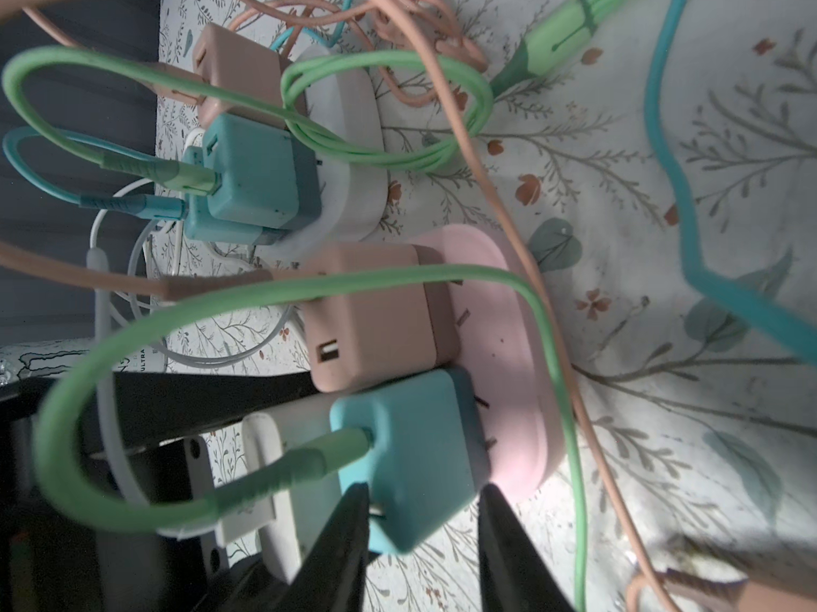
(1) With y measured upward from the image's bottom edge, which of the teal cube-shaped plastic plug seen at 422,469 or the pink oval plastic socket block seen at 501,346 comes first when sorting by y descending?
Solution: the pink oval plastic socket block
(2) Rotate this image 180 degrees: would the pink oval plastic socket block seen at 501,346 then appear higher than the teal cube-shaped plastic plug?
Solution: no
